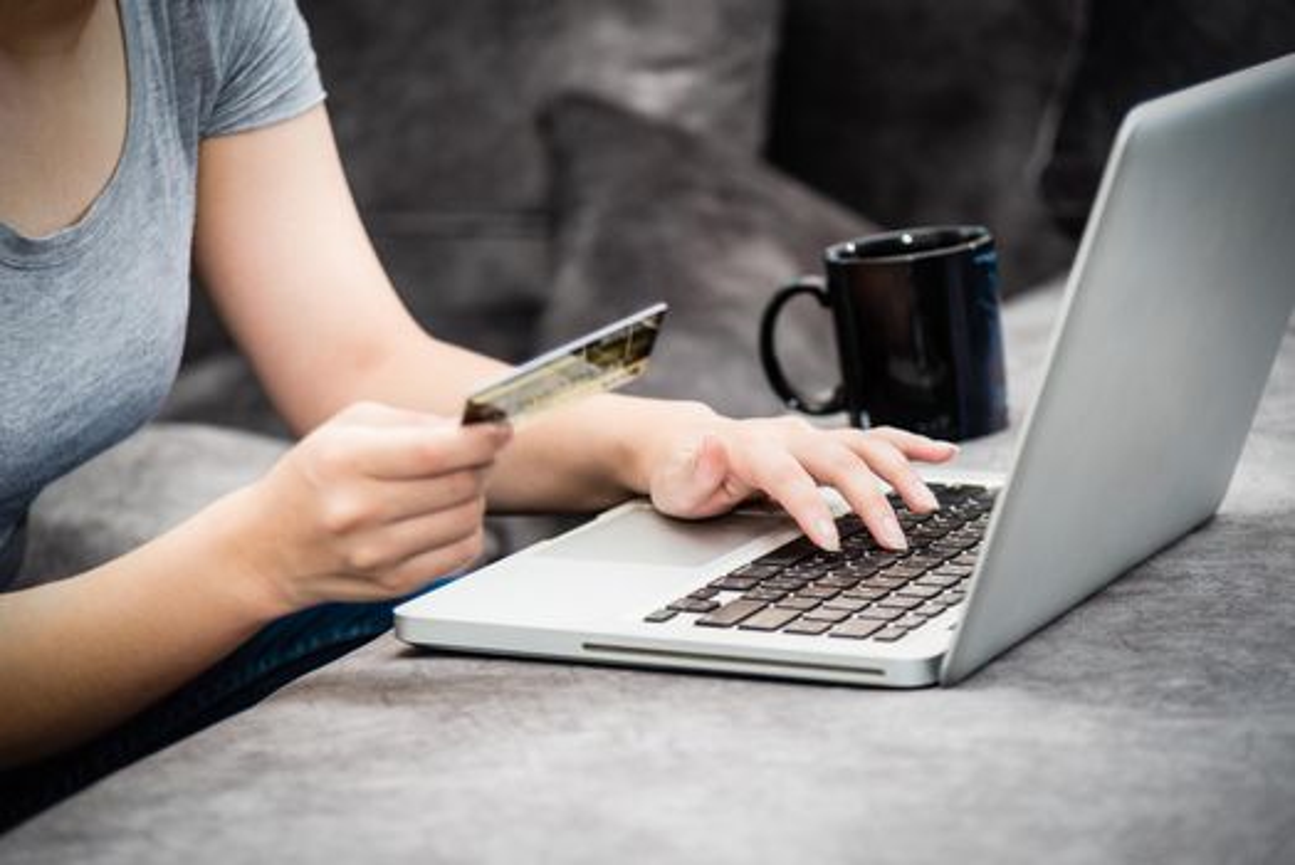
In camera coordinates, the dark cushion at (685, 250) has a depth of 209 centimeters.
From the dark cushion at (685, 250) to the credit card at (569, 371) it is 101 centimeters.
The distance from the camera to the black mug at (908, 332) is 148 centimeters.
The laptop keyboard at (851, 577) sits 119 centimeters from the camera.
